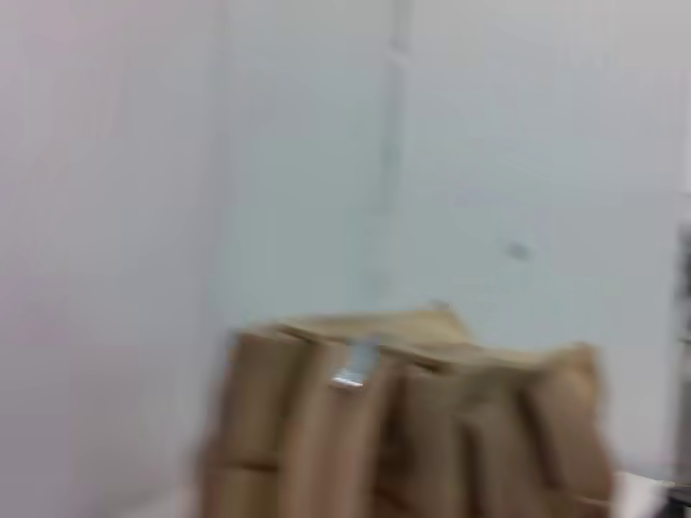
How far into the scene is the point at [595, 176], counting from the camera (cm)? Its depth is about 87.6 cm.
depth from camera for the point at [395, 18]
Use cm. Approximately 96.8 cm.
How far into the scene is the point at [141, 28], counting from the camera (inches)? Depth: 22.4 in.
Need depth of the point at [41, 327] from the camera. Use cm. It's 52.0 cm away.
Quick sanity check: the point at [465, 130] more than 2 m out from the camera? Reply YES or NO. NO
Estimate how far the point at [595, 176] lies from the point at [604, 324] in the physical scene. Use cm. ~19.8 cm
